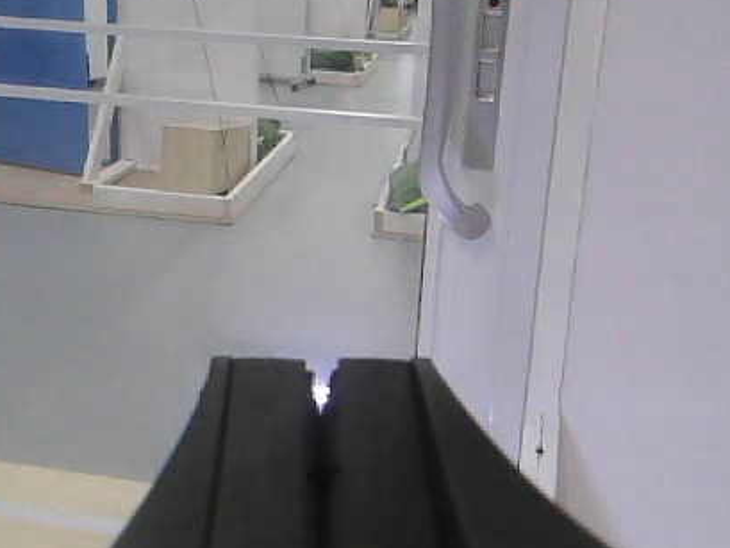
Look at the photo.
d(the handle at (439,56), the surface at (625,256)):
24.2 cm
farther from viewpoint the surface at (522,486) vs the handle at (439,56):
the handle at (439,56)
the surface at (680,215) / the surface at (557,525) distance:
74.7 cm
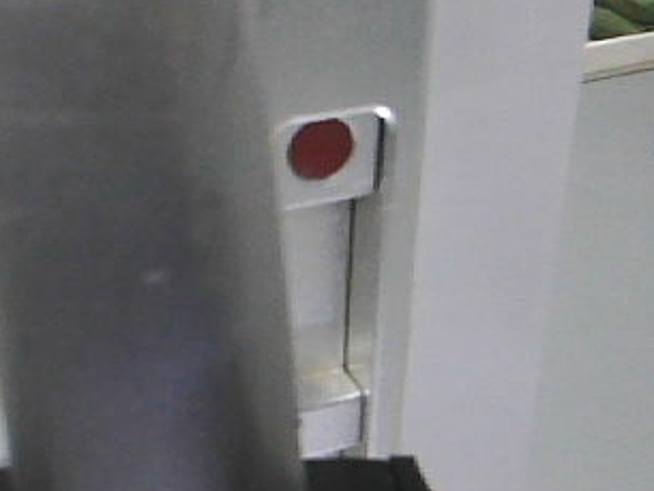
d(the pull handle at (136,230), the surface at (103,281)):
0.5 cm
farther from viewpoint the surface at (91,95) vs the surface at (419,80):
the surface at (419,80)
the surface at (485,329) / the surface at (397,140) distance:
5.0 cm
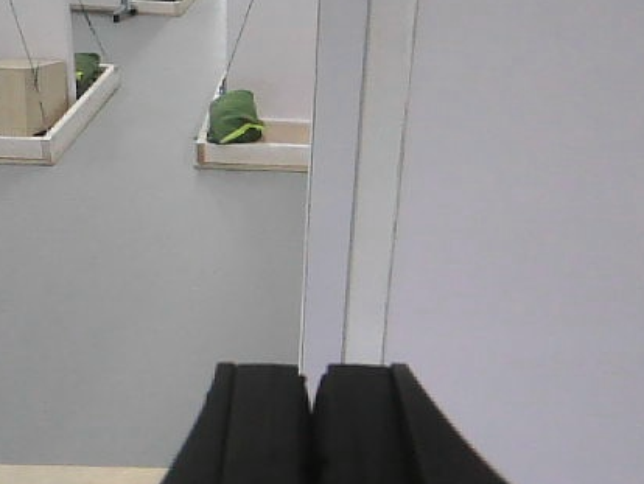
d(the white outer frame post at (352,117), the surface at (137,324)):
150.7 cm
farther from viewpoint the surface at (189,371) vs the white outer frame post at (352,117):
the surface at (189,371)
the surface at (5,417) / the surface at (86,338) distance:
30.6 cm
